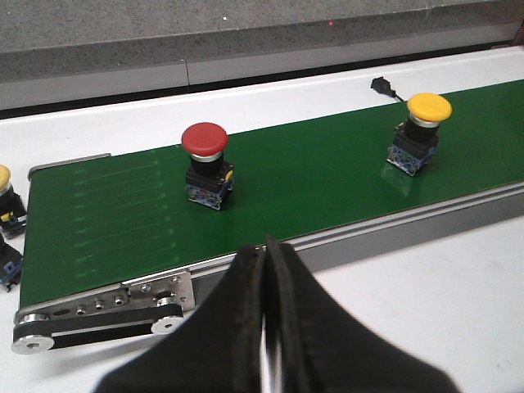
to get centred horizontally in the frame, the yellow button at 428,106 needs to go left.
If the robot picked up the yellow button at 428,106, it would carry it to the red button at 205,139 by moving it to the left in the frame.
